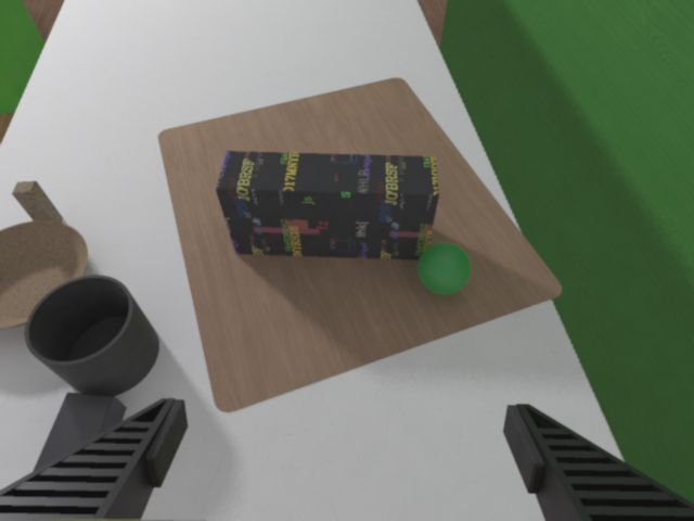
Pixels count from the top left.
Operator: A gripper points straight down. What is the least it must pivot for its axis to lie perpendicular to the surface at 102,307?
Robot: Approximately 90 degrees.
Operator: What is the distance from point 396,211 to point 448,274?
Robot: Approximately 0.06 m.
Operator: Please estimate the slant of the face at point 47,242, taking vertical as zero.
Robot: Approximately 45 degrees.
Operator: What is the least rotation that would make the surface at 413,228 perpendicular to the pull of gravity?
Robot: Approximately 90 degrees.
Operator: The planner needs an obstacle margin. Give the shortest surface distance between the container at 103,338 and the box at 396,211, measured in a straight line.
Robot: Approximately 0.09 m.
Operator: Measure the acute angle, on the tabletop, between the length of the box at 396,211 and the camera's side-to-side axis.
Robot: Approximately 3 degrees.
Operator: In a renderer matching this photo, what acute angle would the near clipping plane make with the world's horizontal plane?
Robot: Approximately 36 degrees.
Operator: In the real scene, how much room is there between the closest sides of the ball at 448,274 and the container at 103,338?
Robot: Approximately 0.21 m.
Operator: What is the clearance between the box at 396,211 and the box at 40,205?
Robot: Approximately 0.17 m.
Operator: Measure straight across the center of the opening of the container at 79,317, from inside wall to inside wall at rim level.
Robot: Approximately 0.07 m.
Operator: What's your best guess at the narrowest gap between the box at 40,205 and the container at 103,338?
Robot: Approximately 0.12 m.
